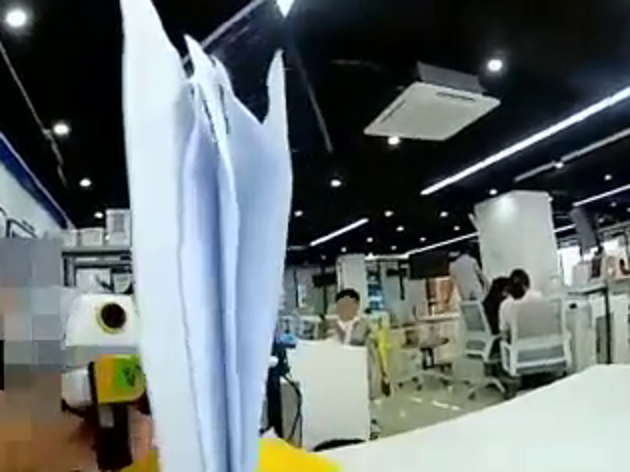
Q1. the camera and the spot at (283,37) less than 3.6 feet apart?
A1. Yes

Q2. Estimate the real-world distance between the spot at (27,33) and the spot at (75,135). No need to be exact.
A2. approx 5 feet

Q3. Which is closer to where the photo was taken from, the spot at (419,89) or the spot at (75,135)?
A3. The nearer one is the spot at (419,89).

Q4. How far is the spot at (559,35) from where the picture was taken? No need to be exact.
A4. Its depth is about 9 feet.

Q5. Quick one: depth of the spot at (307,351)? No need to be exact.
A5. Somewhere near 7 feet.

